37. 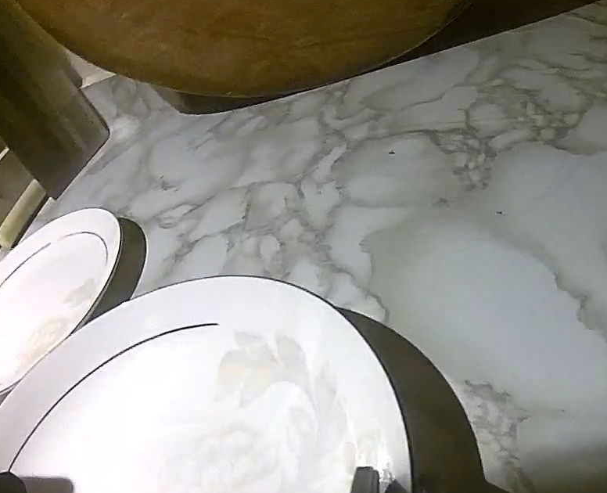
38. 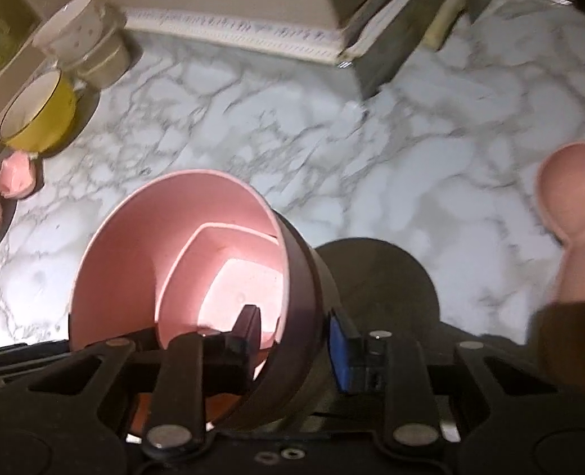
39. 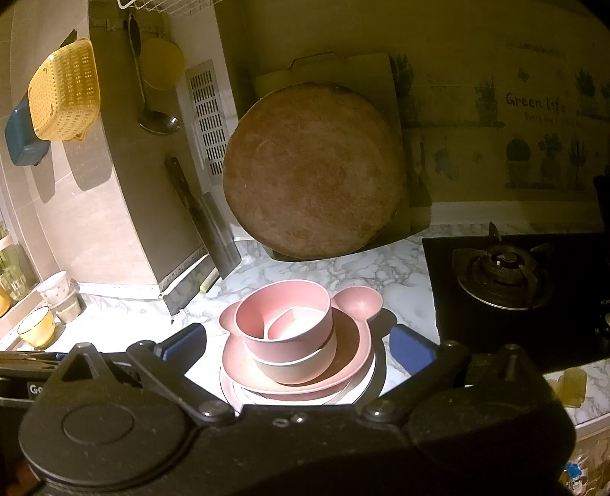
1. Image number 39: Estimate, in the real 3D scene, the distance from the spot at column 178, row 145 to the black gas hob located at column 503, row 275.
69.2cm
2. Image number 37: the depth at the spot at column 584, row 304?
20.3cm
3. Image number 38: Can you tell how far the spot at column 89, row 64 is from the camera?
50.4cm
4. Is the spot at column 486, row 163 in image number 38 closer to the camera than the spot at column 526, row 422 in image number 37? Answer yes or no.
no
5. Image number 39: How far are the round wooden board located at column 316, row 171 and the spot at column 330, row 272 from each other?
20.6cm
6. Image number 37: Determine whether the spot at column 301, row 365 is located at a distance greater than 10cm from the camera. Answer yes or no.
yes
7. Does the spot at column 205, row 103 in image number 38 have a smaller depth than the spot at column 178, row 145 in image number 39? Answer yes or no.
yes
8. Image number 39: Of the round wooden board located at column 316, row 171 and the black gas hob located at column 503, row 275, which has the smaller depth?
the black gas hob
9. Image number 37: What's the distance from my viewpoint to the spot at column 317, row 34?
39.3cm
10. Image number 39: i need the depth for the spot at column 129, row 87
40.5cm
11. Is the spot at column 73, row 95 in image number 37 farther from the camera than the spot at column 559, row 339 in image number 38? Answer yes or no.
yes
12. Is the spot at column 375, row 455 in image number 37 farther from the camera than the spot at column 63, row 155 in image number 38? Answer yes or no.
no
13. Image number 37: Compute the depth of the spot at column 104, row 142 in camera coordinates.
52.1cm
